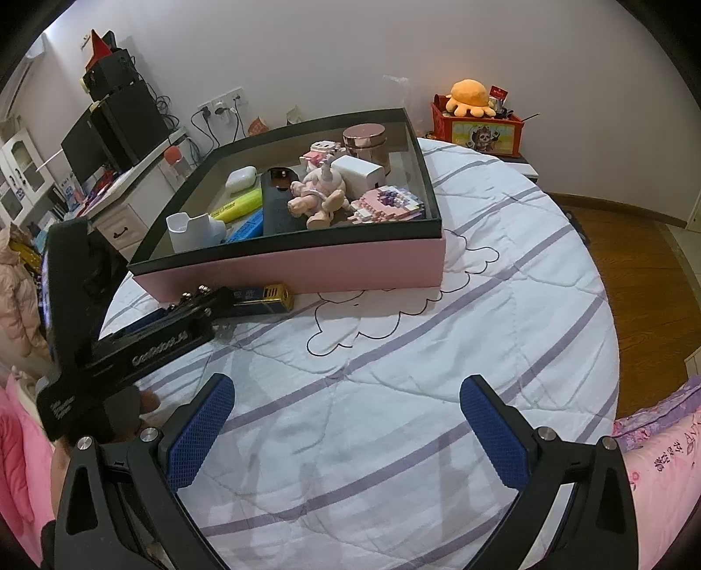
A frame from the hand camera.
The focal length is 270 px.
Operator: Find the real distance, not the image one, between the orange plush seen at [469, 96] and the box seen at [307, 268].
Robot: 96.3 centimetres
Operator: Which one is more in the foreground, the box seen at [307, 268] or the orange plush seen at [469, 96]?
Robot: the box
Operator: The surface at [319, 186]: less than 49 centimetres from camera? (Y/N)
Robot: Y
